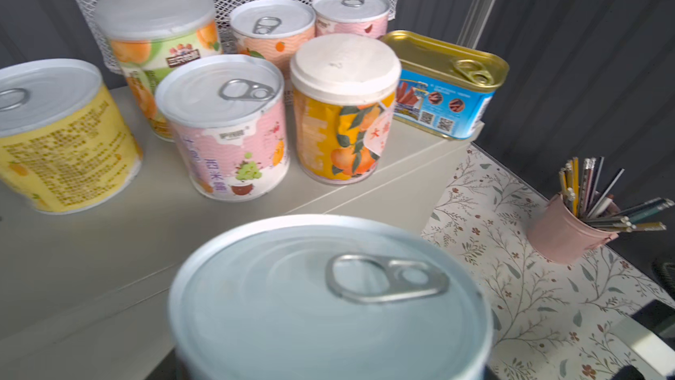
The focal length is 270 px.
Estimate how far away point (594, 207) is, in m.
0.498
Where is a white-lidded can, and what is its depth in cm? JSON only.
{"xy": [273, 25], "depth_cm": 23.0}
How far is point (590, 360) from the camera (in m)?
0.433
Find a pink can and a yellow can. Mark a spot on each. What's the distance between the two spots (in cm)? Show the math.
Pink can: at (219, 98), depth ≈ 15.8 cm
Yellow can: at (34, 117), depth ≈ 14.7 cm
Difference in the image plane ≈ 9.7 cm
Depth difference = 15.8 - 14.7 = 1.1 cm
Straight-line distance = sqrt(difference in the image plane^2 + depth difference^2) = sqrt(9.7^2 + 1.1^2) = 9.8 cm
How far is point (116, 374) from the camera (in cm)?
20.4
